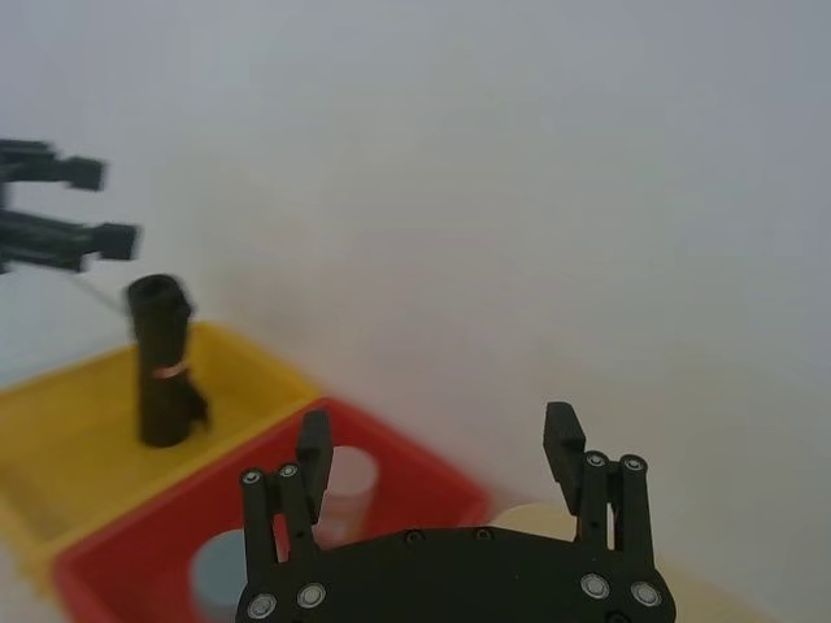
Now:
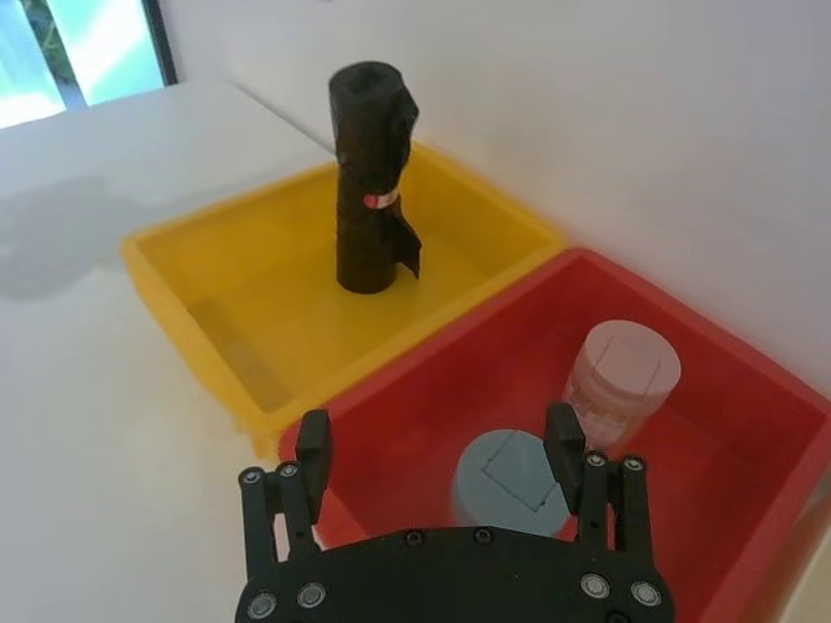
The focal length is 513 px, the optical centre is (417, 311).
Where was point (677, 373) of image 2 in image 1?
[372, 477]
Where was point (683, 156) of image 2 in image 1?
[380, 331]
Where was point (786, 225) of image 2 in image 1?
[441, 372]
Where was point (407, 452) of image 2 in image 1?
[180, 573]
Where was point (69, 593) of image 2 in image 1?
out of view
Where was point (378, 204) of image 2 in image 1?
[166, 374]
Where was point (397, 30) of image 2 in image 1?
[195, 245]
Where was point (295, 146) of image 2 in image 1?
[112, 327]
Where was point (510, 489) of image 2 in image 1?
[234, 568]
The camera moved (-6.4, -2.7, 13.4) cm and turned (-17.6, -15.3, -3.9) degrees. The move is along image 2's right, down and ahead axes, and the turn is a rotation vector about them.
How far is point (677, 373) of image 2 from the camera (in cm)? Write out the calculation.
In image 1: (372, 477)
Lens distortion: small
With the camera's turn undone = (372, 477) rotated by (17.6, 15.3, 3.9) degrees = (504, 315)
Shift in x = 504 - 677 = -173 px
Pixels from centre = 504 - 417 = 87 px
Depth = (focal length × move right - pixels from centre × move ahead) / shift = (513 × (-6.4) - 87 × 13.4) / (-173) = (-3283.2 - 1165.8) / (-173) = -4449 / (-173) = 25.7 cm
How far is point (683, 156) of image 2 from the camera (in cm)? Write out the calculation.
In image 1: (380, 331)
Lens distortion: small
With the camera's turn undone = (380, 331) rotated by (17.6, 15.3, 3.9) degrees = (525, 170)
Shift in x = 525 - 683 = -158 px
Pixels from centre = 525 - 417 = 108 px
Depth = (focal length × move right - pixels from centre × move ahead) / shift = (513 × (-6.4) - 108 × 13.4) / (-158) = (-3283.2 - 1447.2) / (-158) = -4730.4 / (-158) = 29.9 cm
